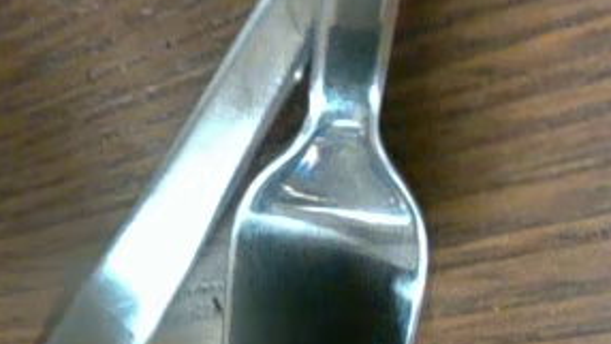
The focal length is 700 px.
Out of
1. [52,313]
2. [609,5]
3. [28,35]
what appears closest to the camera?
[609,5]

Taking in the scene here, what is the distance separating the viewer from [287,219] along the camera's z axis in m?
0.084

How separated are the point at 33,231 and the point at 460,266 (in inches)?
2.70

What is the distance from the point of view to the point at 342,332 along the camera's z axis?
0.089 meters

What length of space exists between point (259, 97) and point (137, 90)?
1.8 cm

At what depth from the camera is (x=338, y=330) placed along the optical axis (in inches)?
3.52

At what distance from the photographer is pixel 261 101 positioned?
3.48 inches

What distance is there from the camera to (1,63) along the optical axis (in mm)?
101

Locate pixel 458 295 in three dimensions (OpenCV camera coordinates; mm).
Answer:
(20, 16, 91)

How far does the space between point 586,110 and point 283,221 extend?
1.45 inches

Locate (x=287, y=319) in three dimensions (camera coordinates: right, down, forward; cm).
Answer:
(-0.2, 1.9, 9.0)

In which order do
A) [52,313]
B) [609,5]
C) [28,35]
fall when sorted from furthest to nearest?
[52,313] > [28,35] > [609,5]

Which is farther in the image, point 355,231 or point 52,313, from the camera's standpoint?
point 52,313

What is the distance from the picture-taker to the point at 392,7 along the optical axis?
7.9 centimetres

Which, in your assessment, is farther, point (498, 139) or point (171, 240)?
point (171, 240)

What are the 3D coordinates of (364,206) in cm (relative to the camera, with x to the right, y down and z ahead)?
(0.7, 0.4, 8.3)

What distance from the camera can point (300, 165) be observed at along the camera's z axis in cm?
8.3

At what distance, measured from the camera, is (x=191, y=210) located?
9.9cm

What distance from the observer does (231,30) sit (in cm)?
8.7

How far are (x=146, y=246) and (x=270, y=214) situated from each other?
2.9 cm

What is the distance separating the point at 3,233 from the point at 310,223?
0.197ft

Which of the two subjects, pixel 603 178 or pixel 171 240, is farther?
pixel 171 240
